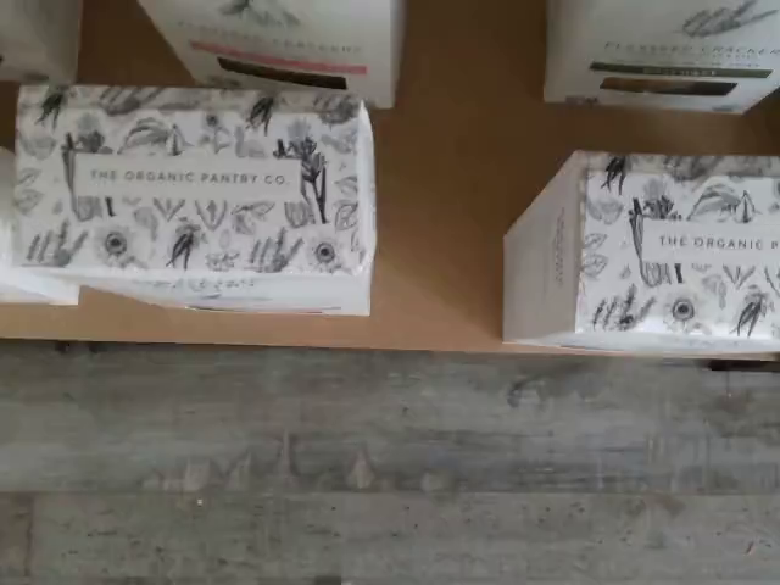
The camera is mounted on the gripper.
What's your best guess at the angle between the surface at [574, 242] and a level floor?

82°

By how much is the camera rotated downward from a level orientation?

85°

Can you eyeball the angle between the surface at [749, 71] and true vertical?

2°

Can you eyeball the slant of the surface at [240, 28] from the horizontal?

90°

